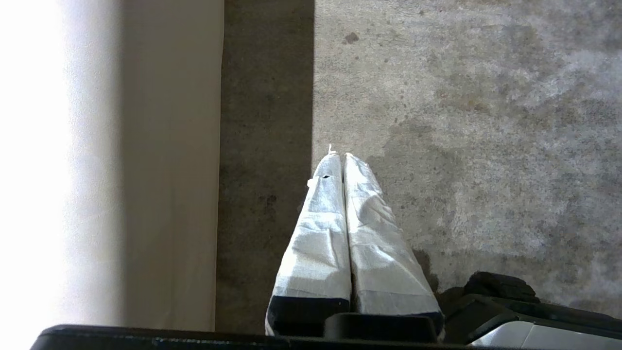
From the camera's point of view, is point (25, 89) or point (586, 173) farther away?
Point (586, 173)
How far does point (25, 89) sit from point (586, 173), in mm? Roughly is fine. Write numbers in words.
Seven hundred eighty-eight millimetres
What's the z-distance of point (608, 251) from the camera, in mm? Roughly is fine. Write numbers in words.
Five hundred ninety-two millimetres
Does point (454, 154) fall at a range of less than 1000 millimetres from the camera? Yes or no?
Yes
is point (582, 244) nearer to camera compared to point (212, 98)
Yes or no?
No
